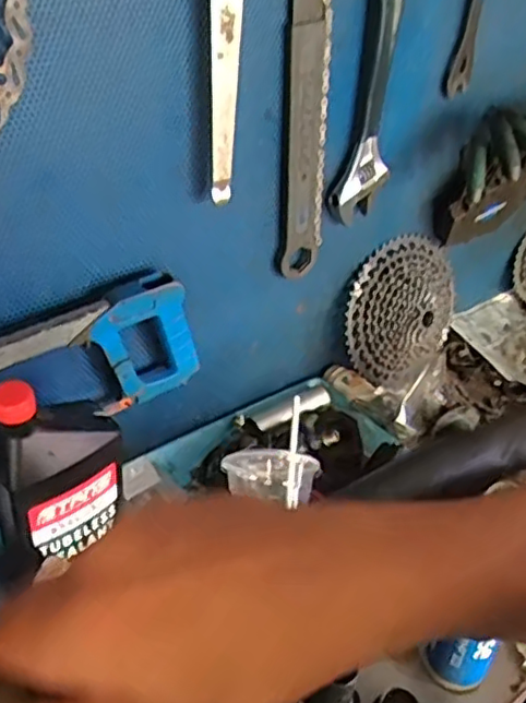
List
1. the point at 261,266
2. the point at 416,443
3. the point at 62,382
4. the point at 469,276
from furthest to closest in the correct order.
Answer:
1. the point at 469,276
2. the point at 416,443
3. the point at 261,266
4. the point at 62,382

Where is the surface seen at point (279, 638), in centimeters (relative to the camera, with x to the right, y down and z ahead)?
(0.5, 9.1, 22.0)

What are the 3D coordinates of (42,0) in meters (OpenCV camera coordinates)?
(-0.151, -0.239, 0.481)

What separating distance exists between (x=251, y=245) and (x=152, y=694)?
543mm

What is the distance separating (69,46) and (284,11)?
0.599ft

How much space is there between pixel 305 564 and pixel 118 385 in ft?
1.490

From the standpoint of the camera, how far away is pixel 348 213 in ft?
2.494

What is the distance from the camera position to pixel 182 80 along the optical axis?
559 mm

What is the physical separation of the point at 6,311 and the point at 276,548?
414 millimetres

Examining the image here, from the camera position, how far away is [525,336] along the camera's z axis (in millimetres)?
1024

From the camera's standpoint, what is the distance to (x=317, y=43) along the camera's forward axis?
2.008ft

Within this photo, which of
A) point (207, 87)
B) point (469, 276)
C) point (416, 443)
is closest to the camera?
point (207, 87)

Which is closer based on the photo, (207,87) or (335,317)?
(207,87)

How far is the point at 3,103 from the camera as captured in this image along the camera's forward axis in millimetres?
471

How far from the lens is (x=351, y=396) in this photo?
0.860 metres

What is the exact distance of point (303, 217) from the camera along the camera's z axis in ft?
2.360

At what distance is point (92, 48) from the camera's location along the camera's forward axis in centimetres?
52.0

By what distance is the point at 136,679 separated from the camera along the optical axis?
0.210 meters

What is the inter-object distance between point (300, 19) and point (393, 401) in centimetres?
44.3

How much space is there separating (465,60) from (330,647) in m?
0.687

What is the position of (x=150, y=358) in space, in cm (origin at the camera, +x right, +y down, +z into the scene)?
(-11.2, 0.7, 68.9)

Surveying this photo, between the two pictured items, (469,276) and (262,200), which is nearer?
(262,200)

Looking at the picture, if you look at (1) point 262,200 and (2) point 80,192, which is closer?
(2) point 80,192
